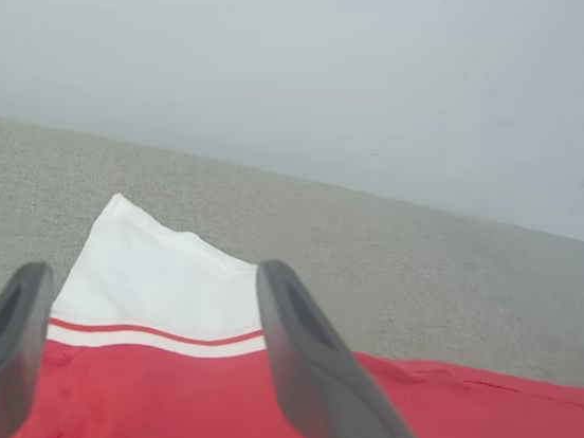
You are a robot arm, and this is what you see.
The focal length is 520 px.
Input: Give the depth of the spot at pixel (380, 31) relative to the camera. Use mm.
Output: 658 millimetres
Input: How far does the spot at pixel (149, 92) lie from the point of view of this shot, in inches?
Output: 24.2 inches
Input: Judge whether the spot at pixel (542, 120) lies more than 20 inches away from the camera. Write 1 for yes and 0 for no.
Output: 1
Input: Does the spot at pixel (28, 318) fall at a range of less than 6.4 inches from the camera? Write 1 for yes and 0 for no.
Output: 1
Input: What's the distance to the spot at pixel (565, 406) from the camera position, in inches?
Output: 15.0 inches
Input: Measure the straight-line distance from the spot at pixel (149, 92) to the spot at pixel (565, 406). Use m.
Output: 0.503 metres
